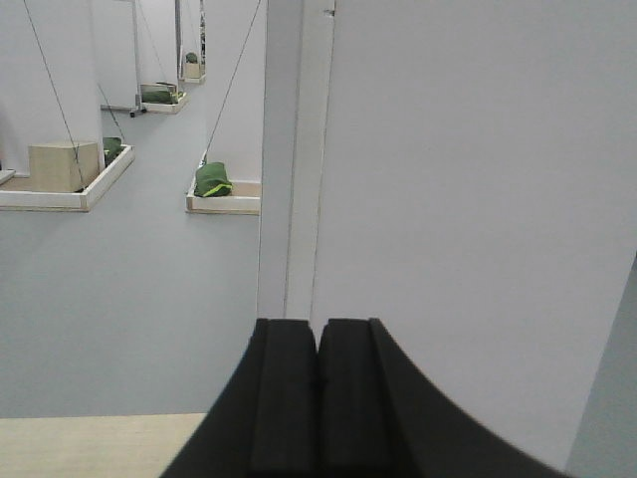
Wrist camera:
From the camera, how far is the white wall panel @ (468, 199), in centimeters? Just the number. 55.7
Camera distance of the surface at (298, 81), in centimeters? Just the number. 47.3
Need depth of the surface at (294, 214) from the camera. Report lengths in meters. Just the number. 0.532
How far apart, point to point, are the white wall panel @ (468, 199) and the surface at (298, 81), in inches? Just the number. 9.1
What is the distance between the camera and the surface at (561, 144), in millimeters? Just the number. 543
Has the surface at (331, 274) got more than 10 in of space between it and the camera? Yes
